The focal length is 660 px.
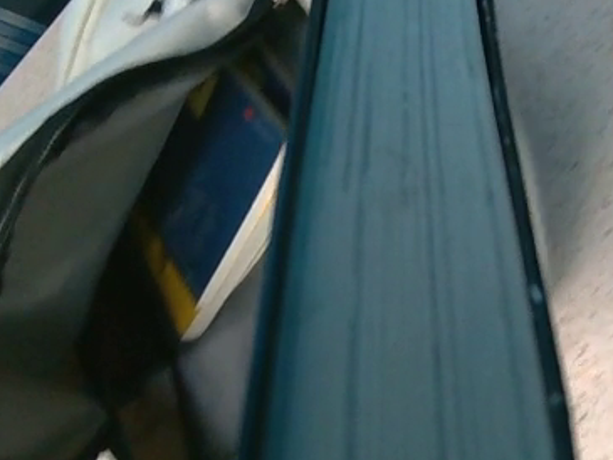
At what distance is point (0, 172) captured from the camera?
0.663ft

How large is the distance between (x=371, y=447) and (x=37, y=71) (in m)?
0.725

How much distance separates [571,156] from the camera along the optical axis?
0.303m

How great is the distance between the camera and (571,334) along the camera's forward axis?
293 mm

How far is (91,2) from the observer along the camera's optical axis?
0.450 metres

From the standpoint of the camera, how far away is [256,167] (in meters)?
0.361

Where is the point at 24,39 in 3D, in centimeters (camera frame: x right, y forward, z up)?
(-29.5, 73.1, 20.1)

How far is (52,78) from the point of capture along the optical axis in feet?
2.209

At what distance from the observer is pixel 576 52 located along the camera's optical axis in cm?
30.8

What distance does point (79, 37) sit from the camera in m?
0.458

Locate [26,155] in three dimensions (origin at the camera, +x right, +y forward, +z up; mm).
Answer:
(-81, 203, 22)

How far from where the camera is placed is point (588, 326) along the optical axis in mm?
288

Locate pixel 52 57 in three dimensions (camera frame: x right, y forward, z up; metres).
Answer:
(-0.247, 0.679, 0.169)
